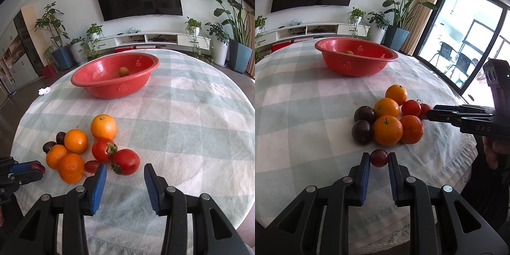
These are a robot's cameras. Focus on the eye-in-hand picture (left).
Out of point (86, 36) and point (139, 51), the one further from the camera is point (86, 36).
Out of point (224, 162) and point (61, 59), the one further from the camera is point (61, 59).
Out of point (82, 164) and point (157, 180), the one further from the camera is point (82, 164).
The z-distance from the camera to point (71, 195) is seven centimetres.
The direct distance between point (157, 180) and point (224, 162) works out to twelve centimetres.
